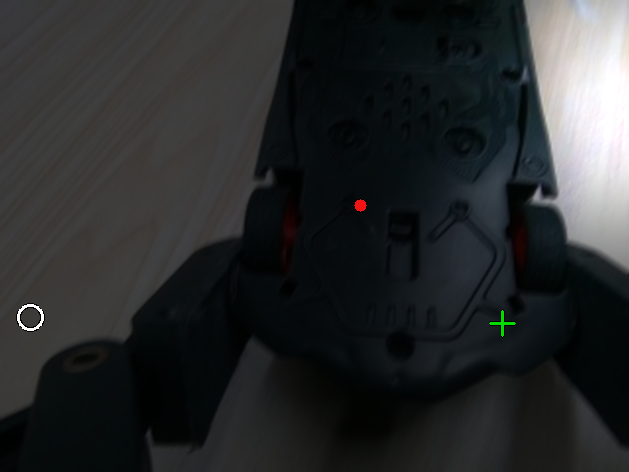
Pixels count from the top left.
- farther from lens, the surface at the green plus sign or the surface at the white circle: The surface at the white circle
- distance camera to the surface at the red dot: 8.2 cm
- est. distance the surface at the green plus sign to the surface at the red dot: 3.3 cm
